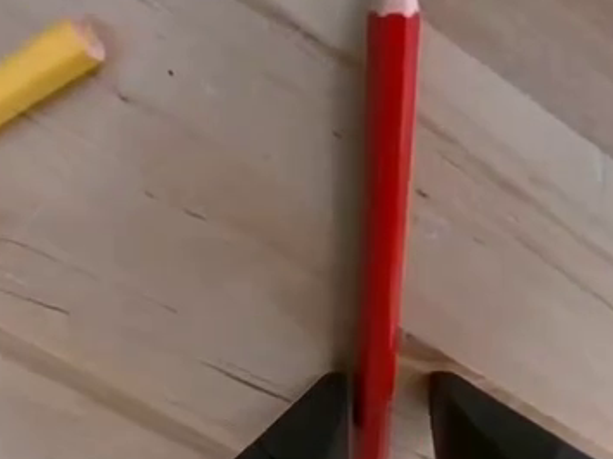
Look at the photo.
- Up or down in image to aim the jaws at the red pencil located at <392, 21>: Up
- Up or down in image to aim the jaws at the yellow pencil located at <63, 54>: Up
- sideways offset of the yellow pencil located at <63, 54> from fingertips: Left: 53 mm
